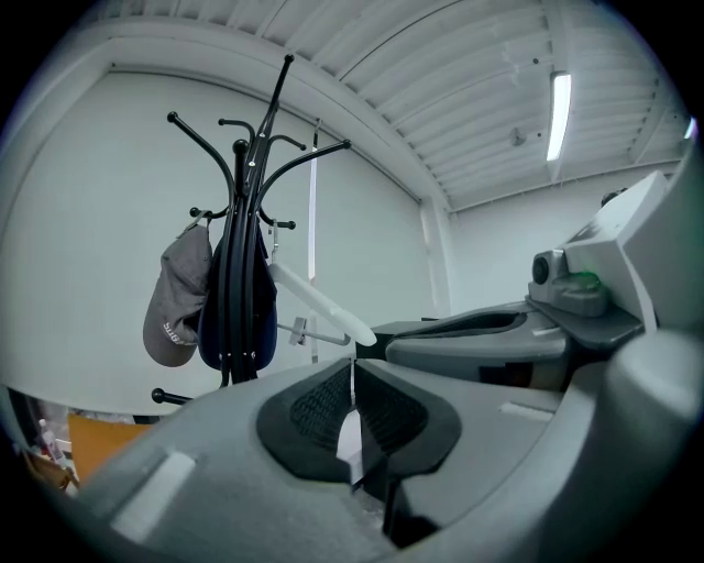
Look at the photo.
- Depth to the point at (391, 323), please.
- 0.9 m
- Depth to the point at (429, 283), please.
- 2.1 m
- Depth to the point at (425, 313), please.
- 1.8 m
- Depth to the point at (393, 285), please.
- 1.4 m
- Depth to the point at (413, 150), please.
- 1.7 m
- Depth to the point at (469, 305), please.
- 2.6 m
